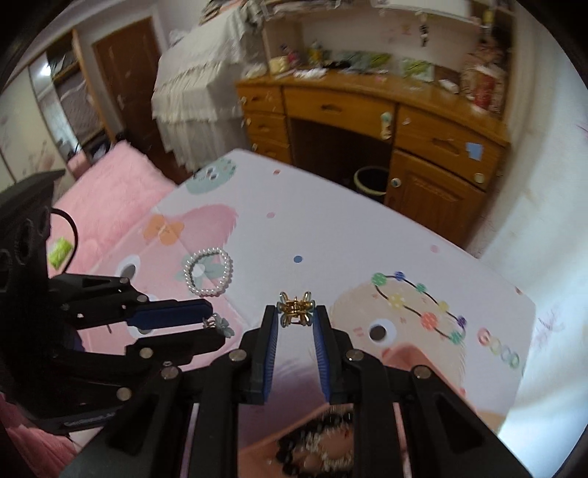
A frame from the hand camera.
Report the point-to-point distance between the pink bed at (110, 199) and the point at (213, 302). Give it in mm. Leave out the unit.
929
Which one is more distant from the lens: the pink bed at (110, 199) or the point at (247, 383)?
pink bed at (110, 199)
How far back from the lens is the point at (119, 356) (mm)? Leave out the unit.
79
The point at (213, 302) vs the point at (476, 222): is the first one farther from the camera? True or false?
false
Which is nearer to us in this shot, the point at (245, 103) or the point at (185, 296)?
point at (185, 296)
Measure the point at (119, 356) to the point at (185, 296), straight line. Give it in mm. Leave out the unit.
192
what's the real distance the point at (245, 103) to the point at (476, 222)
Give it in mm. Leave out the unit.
1150
